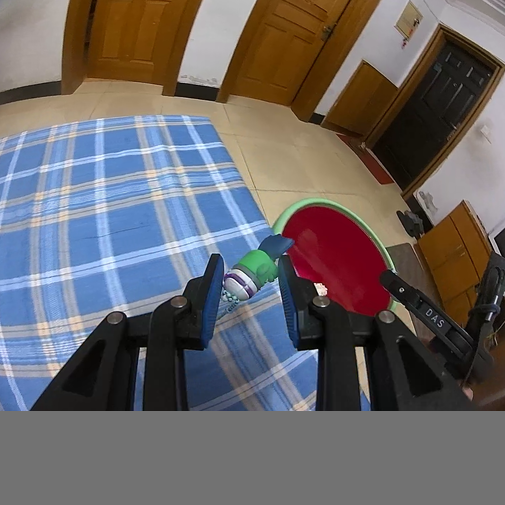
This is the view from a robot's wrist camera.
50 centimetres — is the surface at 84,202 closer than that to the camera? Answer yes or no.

yes

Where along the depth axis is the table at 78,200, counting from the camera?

19 centimetres

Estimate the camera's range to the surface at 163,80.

152 centimetres

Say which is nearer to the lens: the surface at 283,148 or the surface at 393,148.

the surface at 283,148

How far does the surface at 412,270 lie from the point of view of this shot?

123 centimetres

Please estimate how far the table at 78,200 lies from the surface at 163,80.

178 centimetres

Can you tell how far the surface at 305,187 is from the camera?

134 centimetres

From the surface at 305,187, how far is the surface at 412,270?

104 centimetres

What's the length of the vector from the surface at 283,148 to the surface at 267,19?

115 centimetres

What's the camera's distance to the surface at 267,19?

131 centimetres

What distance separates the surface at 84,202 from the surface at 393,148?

284 centimetres

